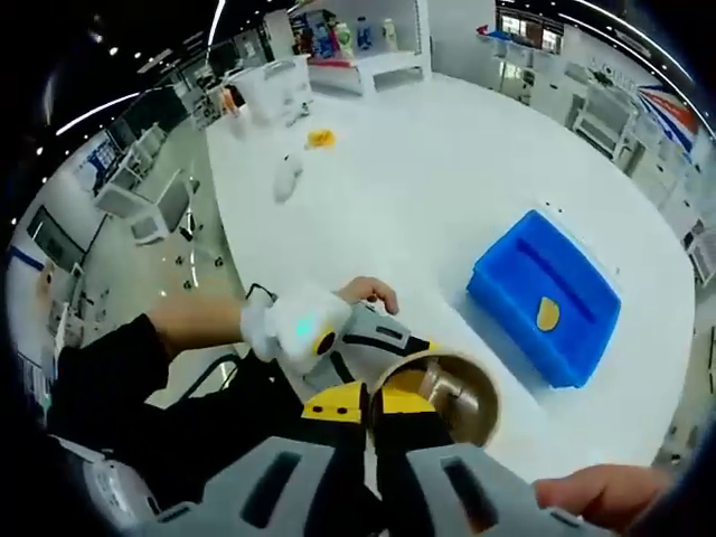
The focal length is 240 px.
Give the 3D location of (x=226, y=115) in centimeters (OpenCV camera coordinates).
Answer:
(-91.8, -98.7, 106.2)

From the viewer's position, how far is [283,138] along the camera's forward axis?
0.663 m

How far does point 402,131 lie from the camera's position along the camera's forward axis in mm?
574

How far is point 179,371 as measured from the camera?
3.457ft

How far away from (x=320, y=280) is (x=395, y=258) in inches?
5.00

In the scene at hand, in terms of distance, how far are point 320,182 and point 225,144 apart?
0.662 metres

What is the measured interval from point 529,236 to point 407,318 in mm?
248

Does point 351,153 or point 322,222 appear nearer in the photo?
point 322,222

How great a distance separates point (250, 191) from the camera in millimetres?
535

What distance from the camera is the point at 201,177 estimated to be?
7.089ft

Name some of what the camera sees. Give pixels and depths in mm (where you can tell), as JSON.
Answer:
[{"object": "tabletop", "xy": [425, 190], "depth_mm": 446}, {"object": "blue box", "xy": [576, 336]}]

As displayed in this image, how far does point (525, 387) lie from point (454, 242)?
262 mm

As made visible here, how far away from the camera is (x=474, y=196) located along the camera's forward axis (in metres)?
0.425

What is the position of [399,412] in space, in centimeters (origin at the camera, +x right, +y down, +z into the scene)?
(1.2, 5.6, 8.0)

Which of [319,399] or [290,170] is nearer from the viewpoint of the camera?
[319,399]

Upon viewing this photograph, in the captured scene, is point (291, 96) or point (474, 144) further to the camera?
point (291, 96)

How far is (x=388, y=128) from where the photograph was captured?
595mm

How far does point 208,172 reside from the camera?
2.172 metres
